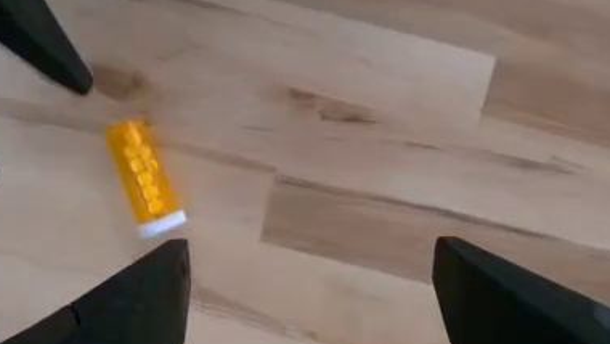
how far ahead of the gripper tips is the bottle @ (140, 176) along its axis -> 167 mm.
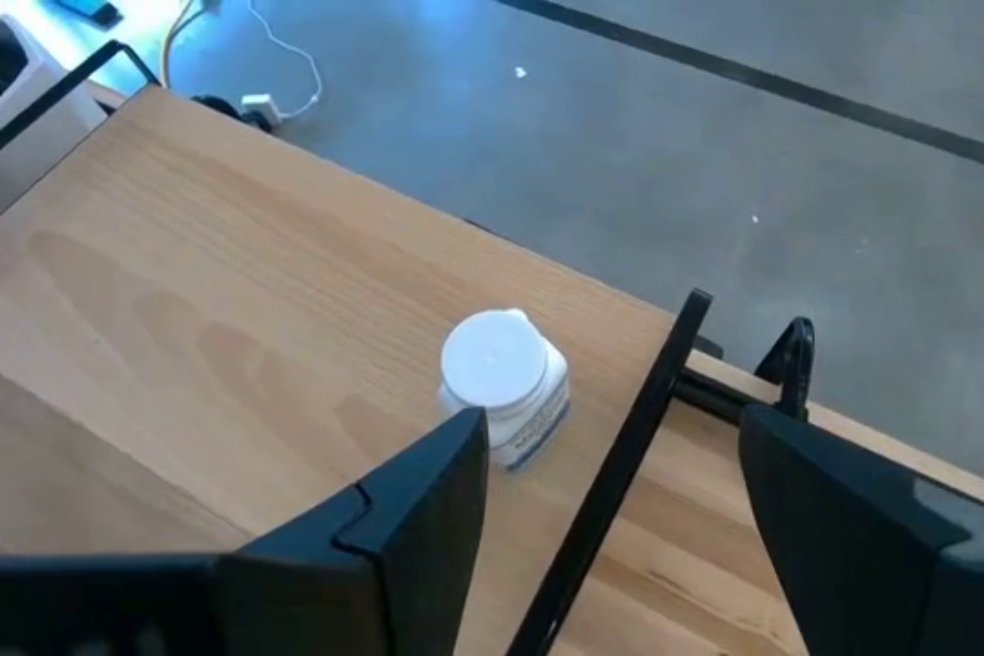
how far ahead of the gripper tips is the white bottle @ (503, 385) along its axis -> 102 mm.
